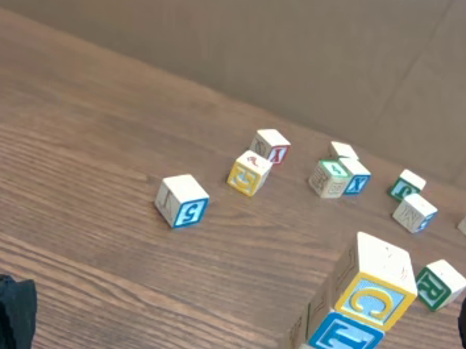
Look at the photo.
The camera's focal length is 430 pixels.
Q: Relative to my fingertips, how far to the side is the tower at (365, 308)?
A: right by 6.5cm
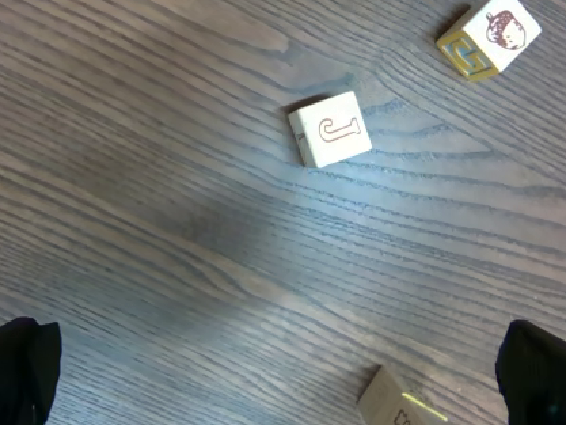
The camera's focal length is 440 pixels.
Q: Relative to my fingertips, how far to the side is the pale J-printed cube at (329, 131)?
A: right by 3.3cm
